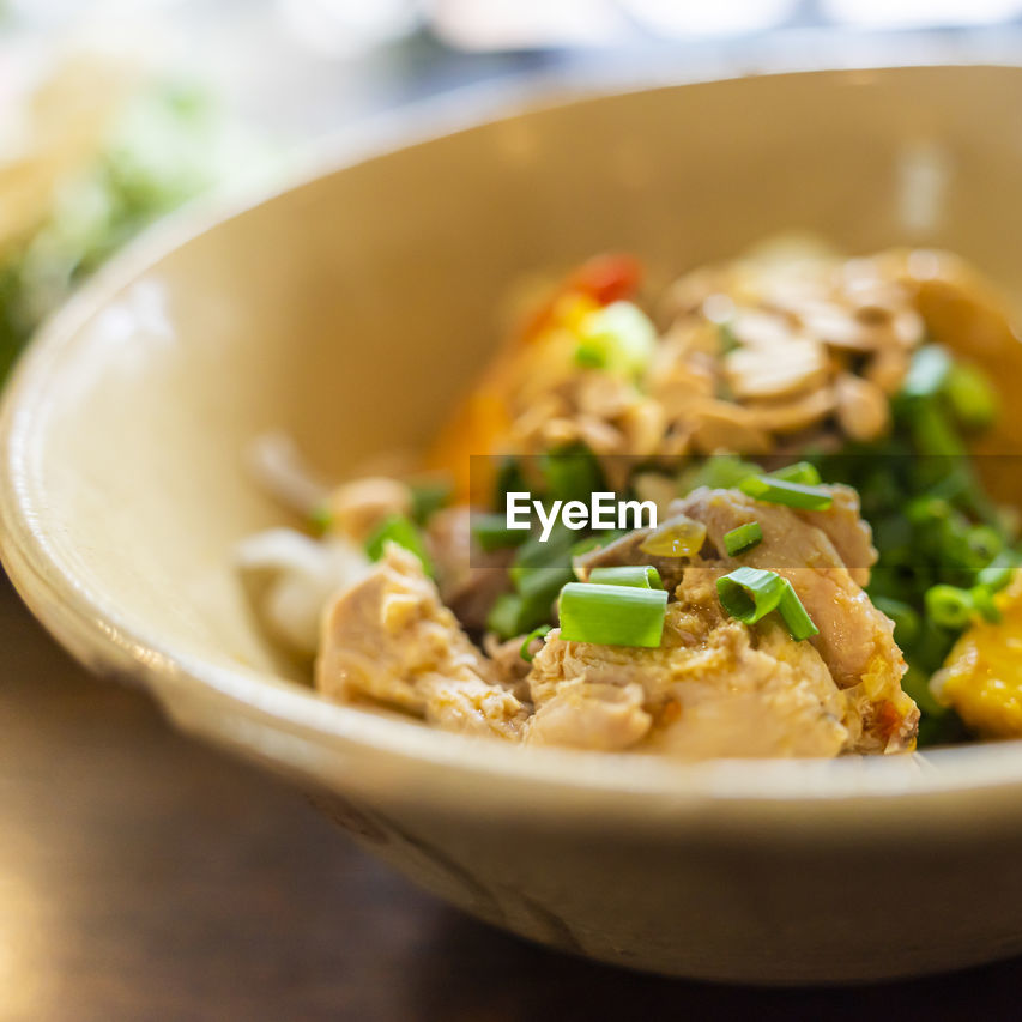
How far from the camera would you say the spot at pixel column 794, row 503 is (centimeters)? Reply in plain English. 17.9 cm.
Compute the norm of the vector from the shredded chicken at pixel column 738, row 659 to the spot at pixel column 794, row 503. Report lengths in centimeters. Reply in plain English. I'd say 2.5 cm.
camera to the chopped scallion garnish at pixel column 612, row 614 distance pls
Report lengths in centimeters. Reply in plain English. Roughly 16.7 cm from the viewpoint.
At what distance from the camera does the chopped green onion at pixel column 763, row 600 appear (centimeters)? Reply in plain English. 16.6 cm from the camera.
closer to camera: the spot at pixel column 96, row 784 or the shredded chicken at pixel column 738, row 659? Reply in plain English. Pretty sure it's the shredded chicken at pixel column 738, row 659.
How far does the chopped green onion at pixel column 763, row 600 sit from the chopped scallion garnish at pixel column 612, row 614 (centimeters)? Reply in plain English. The distance is about 1.7 cm.
Depth estimate for the spot at pixel column 569, row 398, please. Report lengths in centimeters. Reply in plain English. 22.9 cm.
distance the spot at pixel column 2, row 695 and the spot at pixel column 569, row 398
Report lengths in centimeters. Reply in plain English. Around 11.1 cm.
